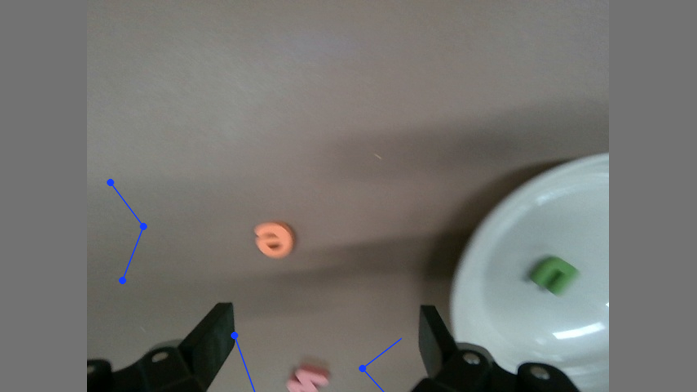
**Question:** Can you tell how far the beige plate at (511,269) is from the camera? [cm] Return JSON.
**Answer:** {"estimate_cm": 22.5}

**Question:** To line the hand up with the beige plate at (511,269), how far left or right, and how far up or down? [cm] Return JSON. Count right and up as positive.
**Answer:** {"right_cm": 12.7, "up_cm": 0.1}

